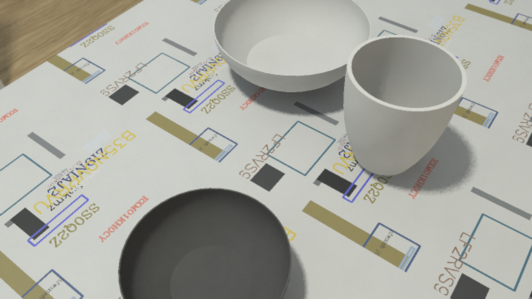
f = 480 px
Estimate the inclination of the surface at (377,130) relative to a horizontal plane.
around 86 degrees
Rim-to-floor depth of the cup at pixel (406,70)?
around 10.2 centimeters
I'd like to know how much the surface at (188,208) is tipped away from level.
around 65 degrees
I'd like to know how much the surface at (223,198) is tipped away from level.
around 77 degrees
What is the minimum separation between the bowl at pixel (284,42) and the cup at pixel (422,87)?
around 3.0 centimeters
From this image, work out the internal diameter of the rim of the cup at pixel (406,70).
around 9.1 centimeters
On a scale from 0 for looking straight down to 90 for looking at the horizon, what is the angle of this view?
around 41 degrees
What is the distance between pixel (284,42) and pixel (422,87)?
around 19.7 centimeters
